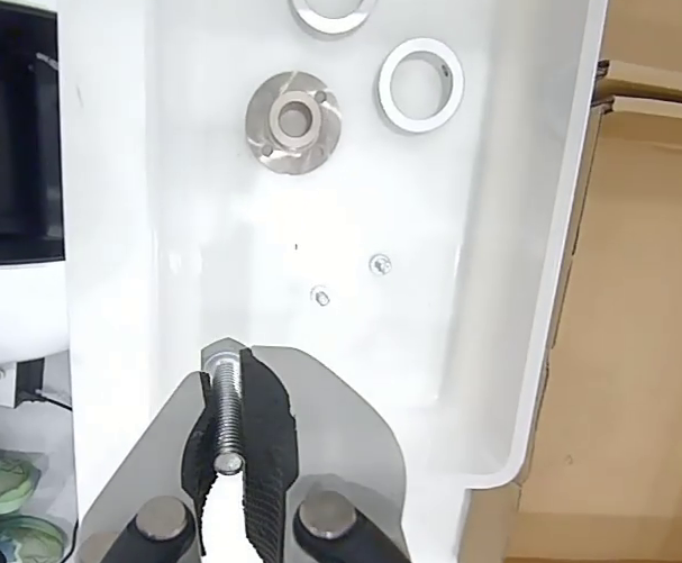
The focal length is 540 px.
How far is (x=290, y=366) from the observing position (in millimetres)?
113

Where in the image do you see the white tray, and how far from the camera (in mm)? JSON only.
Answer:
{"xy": [548, 184], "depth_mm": 281}

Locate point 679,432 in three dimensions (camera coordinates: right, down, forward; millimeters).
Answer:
(249, 111, 408)

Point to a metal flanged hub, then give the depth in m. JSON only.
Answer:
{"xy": [292, 121], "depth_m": 0.328}

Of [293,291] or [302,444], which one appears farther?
[293,291]

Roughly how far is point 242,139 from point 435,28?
0.130 m

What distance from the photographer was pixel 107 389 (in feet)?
1.144

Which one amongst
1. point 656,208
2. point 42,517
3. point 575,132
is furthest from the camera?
point 42,517

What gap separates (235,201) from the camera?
0.345 m

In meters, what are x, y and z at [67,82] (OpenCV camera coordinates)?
(-0.163, -0.116, 0.323)

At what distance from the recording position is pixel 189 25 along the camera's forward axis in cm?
33.0

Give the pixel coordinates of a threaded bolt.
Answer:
[226, 412]

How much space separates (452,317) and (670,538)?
0.267 metres

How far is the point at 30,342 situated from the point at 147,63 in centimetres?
50.9

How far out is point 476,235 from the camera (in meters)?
0.368

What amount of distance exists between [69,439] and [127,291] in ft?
2.851

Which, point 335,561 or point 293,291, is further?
point 293,291

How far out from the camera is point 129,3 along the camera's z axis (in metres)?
0.323

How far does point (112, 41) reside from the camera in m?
0.324

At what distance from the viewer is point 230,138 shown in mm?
340
